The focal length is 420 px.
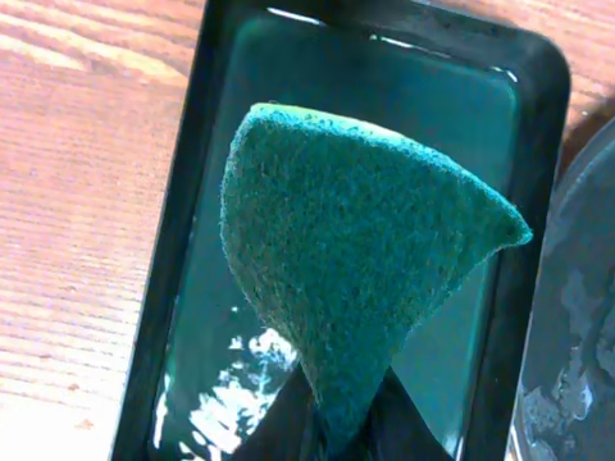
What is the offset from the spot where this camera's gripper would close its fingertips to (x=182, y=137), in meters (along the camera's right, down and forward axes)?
(-0.065, -0.078, 0.106)

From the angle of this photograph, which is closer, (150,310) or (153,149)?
(150,310)

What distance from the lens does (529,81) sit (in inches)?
9.05

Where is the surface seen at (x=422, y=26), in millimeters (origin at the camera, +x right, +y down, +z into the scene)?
(63, -113, 224)

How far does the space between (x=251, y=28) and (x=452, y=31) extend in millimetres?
111

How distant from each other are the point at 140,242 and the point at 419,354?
0.167m

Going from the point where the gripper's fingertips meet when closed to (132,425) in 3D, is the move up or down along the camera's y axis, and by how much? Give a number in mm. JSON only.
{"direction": "down", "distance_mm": 60}

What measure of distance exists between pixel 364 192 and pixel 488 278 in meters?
0.202

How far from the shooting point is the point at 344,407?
0.218 ft

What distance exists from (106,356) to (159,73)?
0.156m

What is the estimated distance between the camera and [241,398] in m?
0.229

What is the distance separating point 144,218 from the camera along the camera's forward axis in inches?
9.15

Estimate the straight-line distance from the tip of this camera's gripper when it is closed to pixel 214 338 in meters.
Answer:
0.148

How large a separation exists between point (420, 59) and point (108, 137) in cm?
18.0

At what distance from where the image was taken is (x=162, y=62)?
9.21 inches

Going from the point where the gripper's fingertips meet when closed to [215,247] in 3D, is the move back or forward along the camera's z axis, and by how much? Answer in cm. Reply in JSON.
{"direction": "forward", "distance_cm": 13.6}

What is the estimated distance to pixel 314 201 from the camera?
65 mm

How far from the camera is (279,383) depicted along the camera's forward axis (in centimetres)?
22.9

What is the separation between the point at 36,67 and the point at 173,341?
0.162 meters

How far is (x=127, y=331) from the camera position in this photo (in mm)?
232

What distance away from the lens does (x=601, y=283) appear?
24.3 cm

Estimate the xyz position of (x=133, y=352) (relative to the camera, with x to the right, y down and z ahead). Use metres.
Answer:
(-0.077, 0.055, 0.192)

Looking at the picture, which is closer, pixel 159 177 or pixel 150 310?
pixel 150 310

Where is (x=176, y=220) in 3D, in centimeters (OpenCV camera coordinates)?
(-6.5, -0.5, 21.3)

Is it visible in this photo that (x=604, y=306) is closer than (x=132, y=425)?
No
